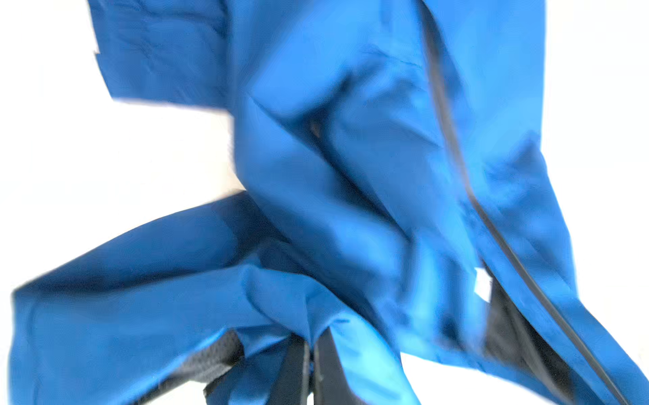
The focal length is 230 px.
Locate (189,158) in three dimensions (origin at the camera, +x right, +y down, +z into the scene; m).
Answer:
(-0.134, -0.038, 0.249)

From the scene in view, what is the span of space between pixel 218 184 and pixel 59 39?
7.37 inches

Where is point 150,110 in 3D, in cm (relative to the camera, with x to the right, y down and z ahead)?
(-16.6, -8.2, 23.5)

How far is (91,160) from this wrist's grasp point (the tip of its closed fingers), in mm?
277

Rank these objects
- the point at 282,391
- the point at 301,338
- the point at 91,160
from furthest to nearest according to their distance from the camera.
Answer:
the point at 91,160 → the point at 301,338 → the point at 282,391

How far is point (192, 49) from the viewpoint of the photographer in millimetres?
218

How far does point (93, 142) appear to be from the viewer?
0.231 m

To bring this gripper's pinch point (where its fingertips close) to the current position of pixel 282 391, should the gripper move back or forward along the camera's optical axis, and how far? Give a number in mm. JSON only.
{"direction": "back", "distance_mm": 35}

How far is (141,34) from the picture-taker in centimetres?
21.3

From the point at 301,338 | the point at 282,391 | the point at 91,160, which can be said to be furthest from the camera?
the point at 91,160

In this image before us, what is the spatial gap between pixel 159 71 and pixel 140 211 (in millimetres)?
137

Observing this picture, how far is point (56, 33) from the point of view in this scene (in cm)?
21.2

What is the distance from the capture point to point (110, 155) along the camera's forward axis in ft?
0.771

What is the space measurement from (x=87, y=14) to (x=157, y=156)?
0.434 ft

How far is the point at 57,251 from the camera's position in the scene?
0.238 m

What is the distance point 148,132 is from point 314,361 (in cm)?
26.4

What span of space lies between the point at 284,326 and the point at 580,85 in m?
0.475

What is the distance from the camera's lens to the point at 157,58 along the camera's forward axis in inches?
8.60

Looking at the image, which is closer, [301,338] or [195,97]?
[301,338]

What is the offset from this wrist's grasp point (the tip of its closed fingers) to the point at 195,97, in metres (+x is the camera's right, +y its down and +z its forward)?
(-0.118, -0.145, 0.140)

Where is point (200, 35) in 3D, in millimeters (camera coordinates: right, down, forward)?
(-105, -141, 215)

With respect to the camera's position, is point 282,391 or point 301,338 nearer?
point 282,391

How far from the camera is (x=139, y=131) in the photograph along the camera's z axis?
9.30 inches

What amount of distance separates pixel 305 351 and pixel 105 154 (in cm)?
27.8

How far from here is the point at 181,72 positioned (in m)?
0.224

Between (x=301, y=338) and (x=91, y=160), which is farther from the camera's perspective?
(x=91, y=160)
